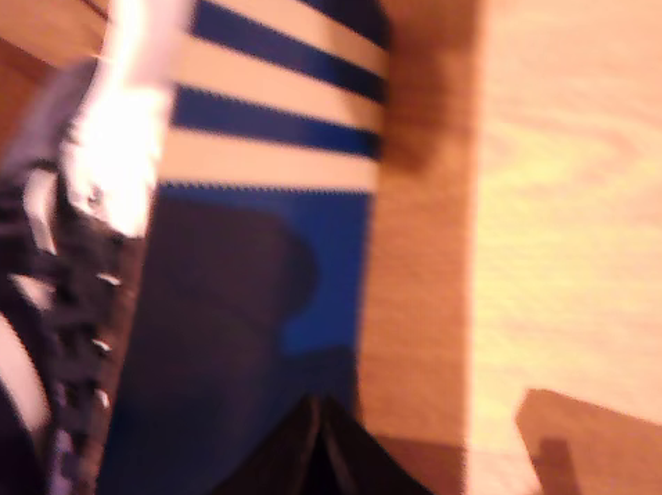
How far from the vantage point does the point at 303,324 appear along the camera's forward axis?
0.20 m

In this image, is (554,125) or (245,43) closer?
(245,43)

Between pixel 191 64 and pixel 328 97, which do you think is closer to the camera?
pixel 191 64

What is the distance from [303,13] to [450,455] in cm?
15.0

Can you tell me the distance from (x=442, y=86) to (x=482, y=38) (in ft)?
0.08

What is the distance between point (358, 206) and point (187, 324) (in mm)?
97

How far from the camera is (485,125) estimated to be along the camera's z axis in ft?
0.80

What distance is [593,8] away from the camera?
0.791 feet

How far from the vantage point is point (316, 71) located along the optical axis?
0.698 feet

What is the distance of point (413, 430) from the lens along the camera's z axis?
20.8cm

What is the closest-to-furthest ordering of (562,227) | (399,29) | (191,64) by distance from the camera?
1. (191,64)
2. (562,227)
3. (399,29)

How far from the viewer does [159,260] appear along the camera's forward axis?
15.4 centimetres

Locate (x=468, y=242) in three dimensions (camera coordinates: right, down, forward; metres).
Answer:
(0.049, -0.002, 0.226)

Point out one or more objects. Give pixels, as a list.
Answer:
- blue shoebox (274, 271)

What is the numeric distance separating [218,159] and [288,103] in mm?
39

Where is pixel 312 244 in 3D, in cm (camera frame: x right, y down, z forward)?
(-0.6, -0.1, 20.8)

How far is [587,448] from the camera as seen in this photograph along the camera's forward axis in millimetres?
184

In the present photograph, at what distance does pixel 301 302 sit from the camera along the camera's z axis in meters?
0.20
